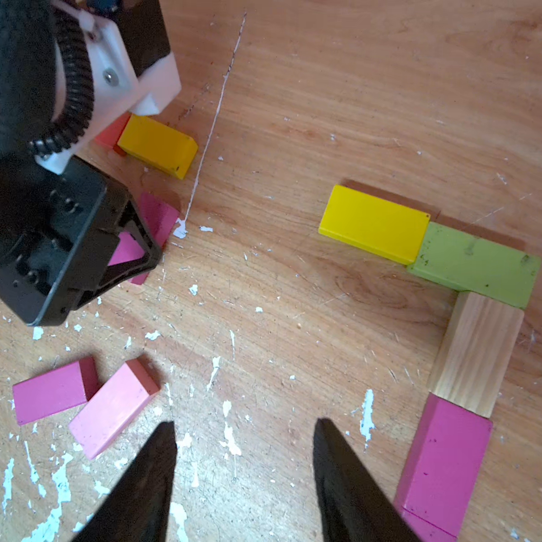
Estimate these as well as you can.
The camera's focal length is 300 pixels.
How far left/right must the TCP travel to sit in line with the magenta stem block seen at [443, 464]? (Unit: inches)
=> right by 4.3in
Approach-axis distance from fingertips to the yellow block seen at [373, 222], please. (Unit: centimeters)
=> 12.3cm
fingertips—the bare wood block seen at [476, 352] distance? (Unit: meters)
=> 0.153m
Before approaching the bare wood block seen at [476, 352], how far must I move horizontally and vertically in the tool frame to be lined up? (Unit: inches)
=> right by 5.1in / down by 1.2in
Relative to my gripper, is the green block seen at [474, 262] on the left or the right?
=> right
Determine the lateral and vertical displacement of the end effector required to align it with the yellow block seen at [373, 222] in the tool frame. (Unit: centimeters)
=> right by 7.9cm / up by 2.5cm
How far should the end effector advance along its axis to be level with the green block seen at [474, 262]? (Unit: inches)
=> 3.9in
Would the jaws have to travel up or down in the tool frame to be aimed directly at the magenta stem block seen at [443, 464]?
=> down
